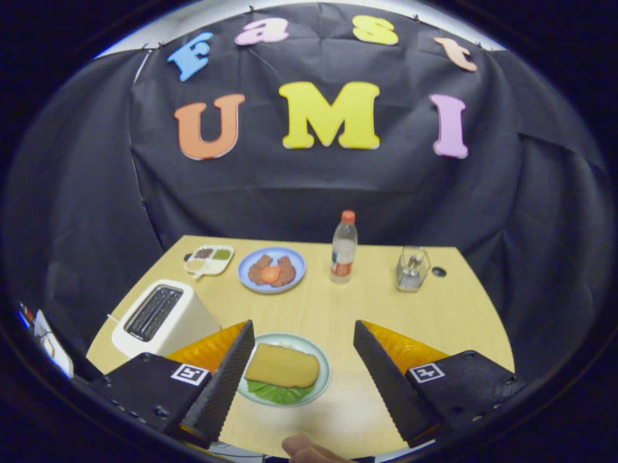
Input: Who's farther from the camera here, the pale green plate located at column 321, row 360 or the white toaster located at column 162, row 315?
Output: The pale green plate is more distant.
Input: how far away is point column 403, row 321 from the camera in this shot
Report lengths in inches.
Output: 17.0 inches from the camera.
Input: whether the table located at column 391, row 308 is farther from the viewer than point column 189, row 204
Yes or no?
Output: no
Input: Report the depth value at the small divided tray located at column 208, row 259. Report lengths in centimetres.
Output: The small divided tray located at column 208, row 259 sits about 64.6 centimetres away.
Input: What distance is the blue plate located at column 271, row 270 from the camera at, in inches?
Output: 23.5 inches, roughly.
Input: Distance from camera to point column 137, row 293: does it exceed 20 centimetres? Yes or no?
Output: yes
